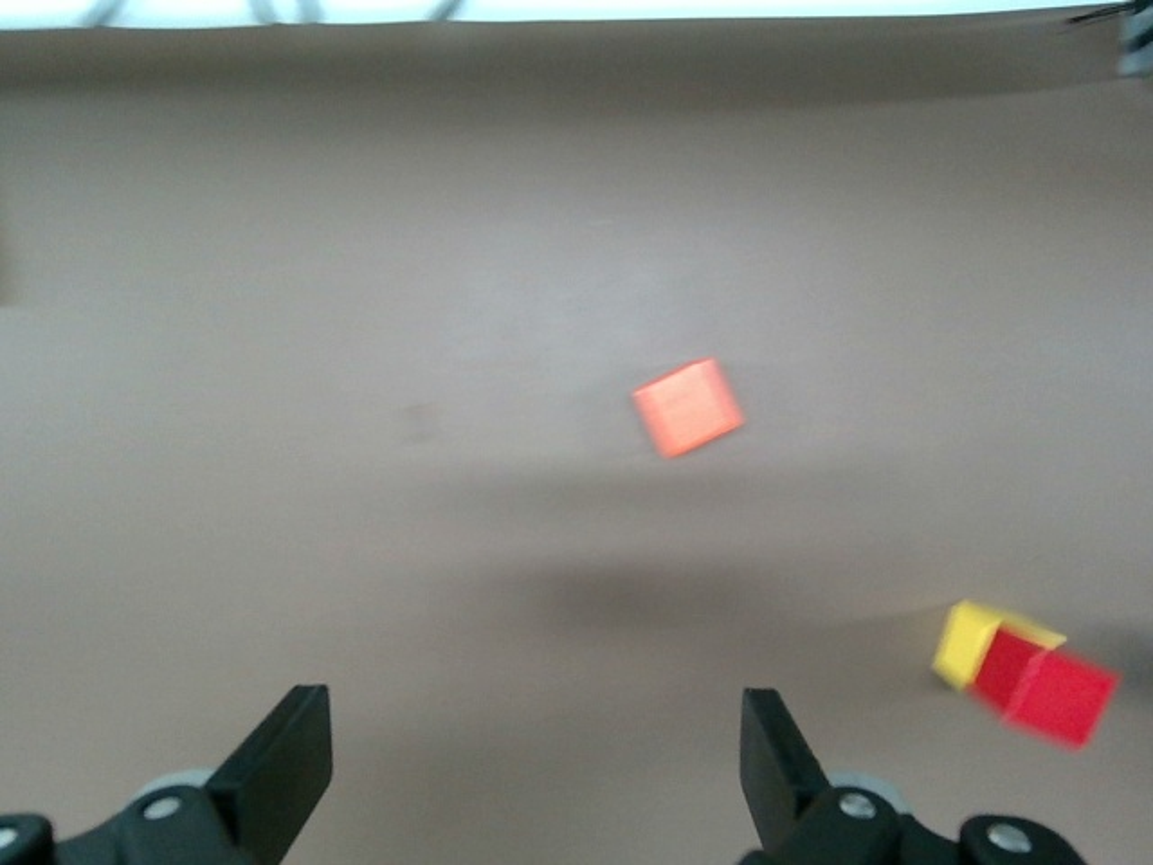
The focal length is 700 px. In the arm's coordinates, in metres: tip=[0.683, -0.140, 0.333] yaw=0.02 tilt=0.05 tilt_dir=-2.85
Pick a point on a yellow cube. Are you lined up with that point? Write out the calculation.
Yellow cube: at (970, 642)
Going straight down, the gripper lands at: (590, 478)
Error right in the picture ~ 0.261 m
Error up in the picture ~ -0.112 m
Picture right, in the arm's axes = (cos(yaw), sin(yaw)) = (cos(0.02), sin(0.02)) = (1.000, 0.020)
Picture up, in the arm's axes = (-sin(yaw), cos(yaw)) = (-0.020, 1.000)
Move = error right * picture right + error up * picture up = 0.261 * (1.000, 0.020) + (-0.112) * (-0.020, 1.000) = (0.263, -0.107) m
Goal = tip + move = (0.683, -0.140) + (0.263, -0.107) = (0.946, -0.247) m
Distance to move = sqrt(0.263**2 + (-0.107)**2) = 0.284 m
Lined up (within 0.02 m)? 0.284 >= 0.02, so no
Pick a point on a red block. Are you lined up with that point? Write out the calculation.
Red block: at (1056, 696)
Going straight down, the gripper lands at: (590, 478)
Error right in the picture ~ 0.281 m
Error up in the picture ~ -0.120 m
Picture right, in the arm's axes = (cos(yaw), sin(yaw)) = (cos(0.02), sin(0.02)) = (1.000, 0.020)
Picture up, in the arm's axes = (-sin(yaw), cos(yaw)) = (-0.020, 1.000)
Move = error right * picture right + error up * picture up = 0.281 * (1.000, 0.020) + (-0.120) * (-0.020, 1.000) = (0.283, -0.114) m
Goal = tip + move = (0.683, -0.140) + (0.283, -0.114) = (0.966, -0.254) m
Distance to move = sqrt(0.283**2 + (-0.114)**2) = 0.305 m
Lined up (within 0.02 m)? 0.305 >= 0.02, so no
